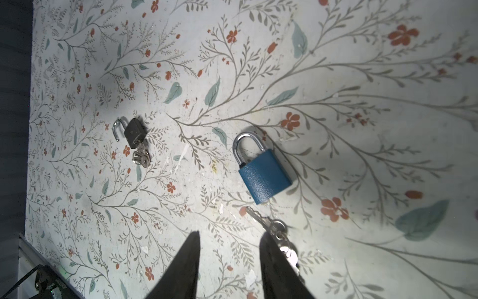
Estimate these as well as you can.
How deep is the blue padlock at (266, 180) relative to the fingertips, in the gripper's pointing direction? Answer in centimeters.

5.5 centimeters

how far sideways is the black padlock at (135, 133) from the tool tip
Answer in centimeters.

Left: 13.0 centimeters

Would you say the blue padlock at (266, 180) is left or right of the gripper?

Right

